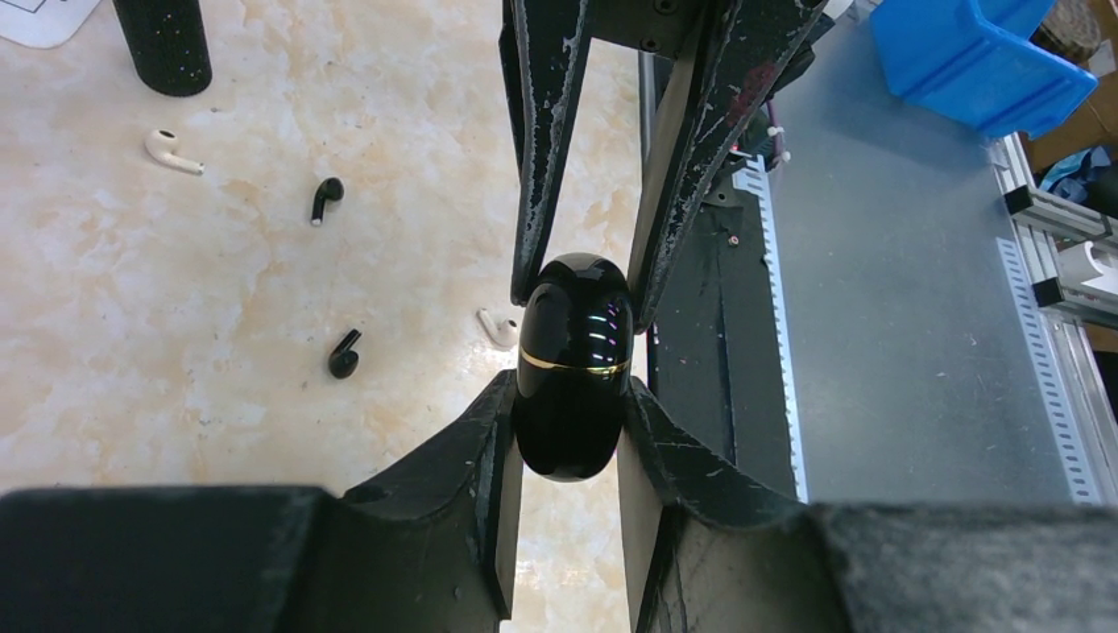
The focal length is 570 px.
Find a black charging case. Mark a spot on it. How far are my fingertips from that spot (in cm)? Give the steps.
Where the fingertips would meet: pixel (568, 390), depth ~ 14.9 cm
Black charging case: pixel (570, 363), depth ~ 11.2 cm
Forward = object depth - fingertip depth = 11.2 - 14.9 = -3.7 cm
Right of the fingertips ~ 0.0 cm
Down from the fingertips ~ -1.0 cm
Straight-line distance = sqrt(forward**2 + right**2 + down**2) = sqrt((-3.7)**2 + 0.0**2 + (-1.0)**2) = 3.8 cm
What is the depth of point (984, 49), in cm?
60.2
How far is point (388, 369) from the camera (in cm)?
33.8
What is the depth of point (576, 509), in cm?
35.5
